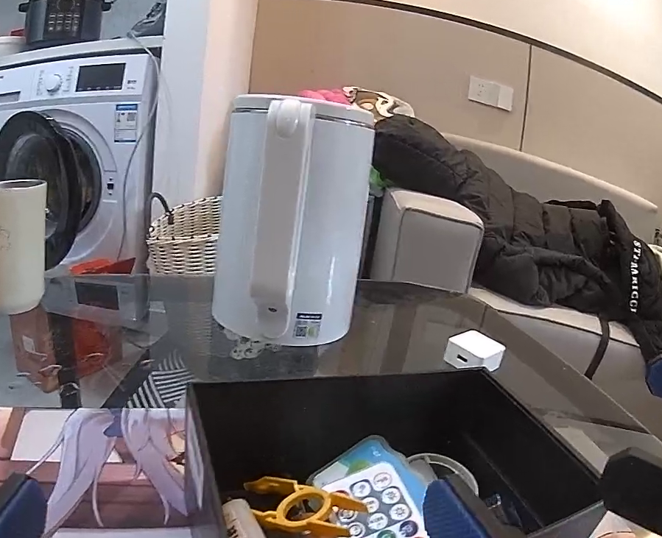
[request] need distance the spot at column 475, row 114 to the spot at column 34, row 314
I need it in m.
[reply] 1.588
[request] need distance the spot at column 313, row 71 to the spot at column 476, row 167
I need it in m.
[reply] 0.723
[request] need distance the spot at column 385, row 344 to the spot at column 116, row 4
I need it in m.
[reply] 1.566
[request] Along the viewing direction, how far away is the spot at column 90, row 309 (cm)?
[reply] 40.7
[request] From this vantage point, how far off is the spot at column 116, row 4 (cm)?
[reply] 130.5
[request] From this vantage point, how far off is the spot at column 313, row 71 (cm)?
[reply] 156.3
